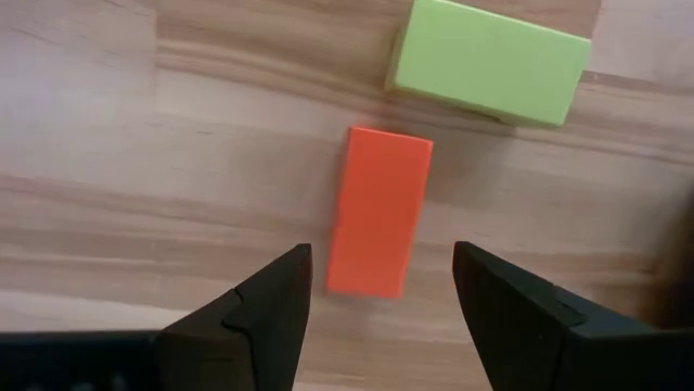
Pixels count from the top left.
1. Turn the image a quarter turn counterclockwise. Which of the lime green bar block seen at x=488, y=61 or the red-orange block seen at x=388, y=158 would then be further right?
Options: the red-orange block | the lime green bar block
the red-orange block
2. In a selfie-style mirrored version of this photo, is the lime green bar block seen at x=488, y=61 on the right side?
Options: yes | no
no
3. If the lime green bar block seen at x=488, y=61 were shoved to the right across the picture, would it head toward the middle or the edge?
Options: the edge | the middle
the edge
